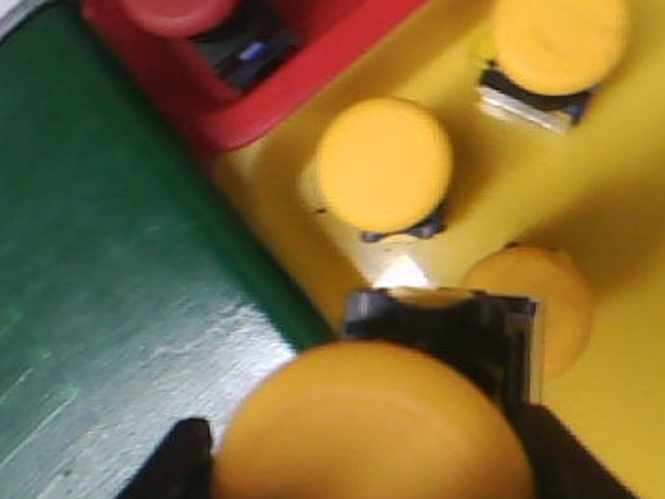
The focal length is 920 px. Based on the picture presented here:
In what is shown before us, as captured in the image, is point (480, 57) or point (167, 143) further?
point (480, 57)

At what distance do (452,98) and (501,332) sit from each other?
0.216 metres

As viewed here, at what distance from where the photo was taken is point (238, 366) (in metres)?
0.268

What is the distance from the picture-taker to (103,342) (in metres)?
0.275

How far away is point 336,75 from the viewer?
0.304 meters

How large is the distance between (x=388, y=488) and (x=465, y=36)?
0.838 ft

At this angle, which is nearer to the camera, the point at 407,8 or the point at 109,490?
the point at 109,490

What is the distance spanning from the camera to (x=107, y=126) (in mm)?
276

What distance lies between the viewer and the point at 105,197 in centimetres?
27.6

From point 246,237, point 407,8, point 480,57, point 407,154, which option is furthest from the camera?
point 480,57

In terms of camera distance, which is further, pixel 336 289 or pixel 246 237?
pixel 336 289

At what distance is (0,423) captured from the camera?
27.9cm

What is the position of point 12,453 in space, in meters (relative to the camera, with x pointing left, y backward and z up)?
(0.095, -0.278, -0.060)

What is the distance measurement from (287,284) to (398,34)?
0.316 feet

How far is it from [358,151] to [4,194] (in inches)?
4.30

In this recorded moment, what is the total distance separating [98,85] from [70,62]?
11 millimetres

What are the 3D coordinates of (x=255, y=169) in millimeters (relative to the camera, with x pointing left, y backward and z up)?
(26, -310, 27)

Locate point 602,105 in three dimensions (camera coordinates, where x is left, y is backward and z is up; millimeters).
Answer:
(-95, -323, 50)

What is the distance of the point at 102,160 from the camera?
27.6 cm

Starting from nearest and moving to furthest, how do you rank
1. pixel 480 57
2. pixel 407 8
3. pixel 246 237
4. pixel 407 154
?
pixel 407 154
pixel 246 237
pixel 407 8
pixel 480 57

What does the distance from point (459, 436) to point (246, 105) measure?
225 millimetres

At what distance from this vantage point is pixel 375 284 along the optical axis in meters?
0.329

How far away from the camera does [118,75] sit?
28.2 cm
